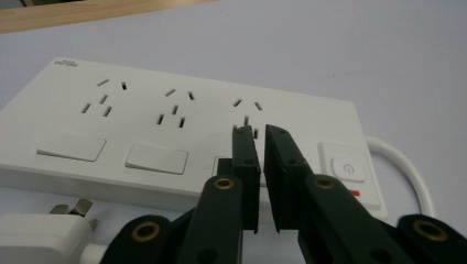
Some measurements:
In the wrist camera image, does the power button need to be moved right or left to be at the plug?
Left

Ignoring horizontal offset, is the plug down or up from the power button in the frame?
Down

On the screen, to get to the power strip, which vertical direction does the plug need to take?
Up

To reach the plug, which is stationary, would the power button move closer to the camera or farther from the camera?
Closer

